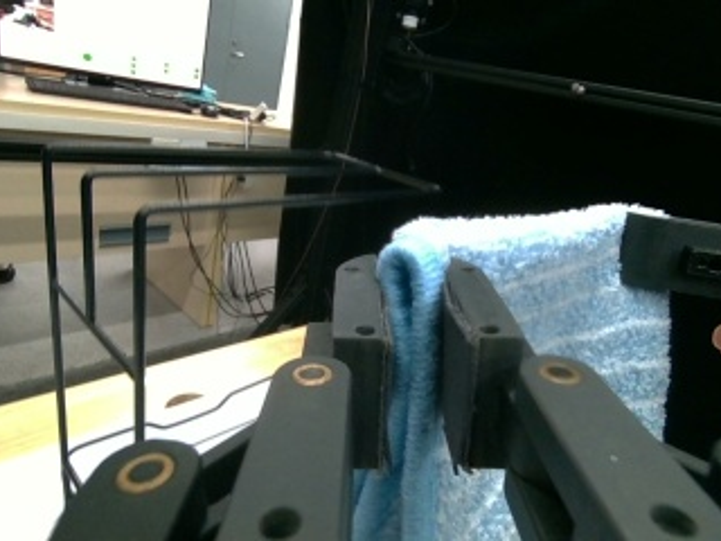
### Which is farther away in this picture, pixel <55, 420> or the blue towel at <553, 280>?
Pixel <55, 420>

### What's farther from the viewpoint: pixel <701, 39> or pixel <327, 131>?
Pixel <327, 131>

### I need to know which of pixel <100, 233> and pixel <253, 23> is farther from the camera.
Pixel <253, 23>

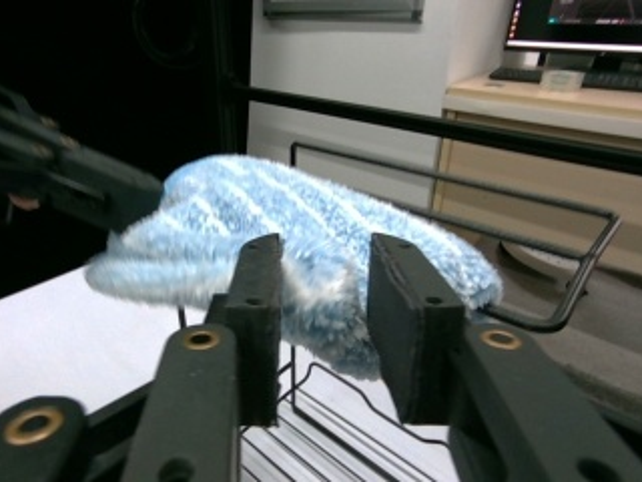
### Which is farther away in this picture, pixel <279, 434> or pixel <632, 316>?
Pixel <632, 316>

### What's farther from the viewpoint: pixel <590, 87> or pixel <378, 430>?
Pixel <590, 87>

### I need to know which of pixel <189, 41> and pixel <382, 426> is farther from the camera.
Pixel <189, 41>

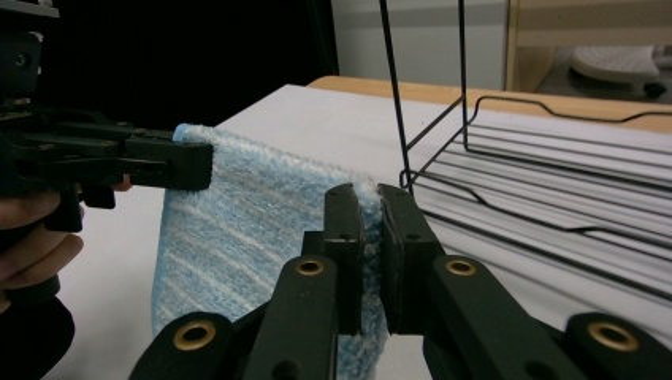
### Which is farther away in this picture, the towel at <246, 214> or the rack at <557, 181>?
The rack

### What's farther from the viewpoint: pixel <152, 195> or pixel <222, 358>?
Pixel <152, 195>

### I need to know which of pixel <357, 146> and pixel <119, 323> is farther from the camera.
Pixel <357, 146>

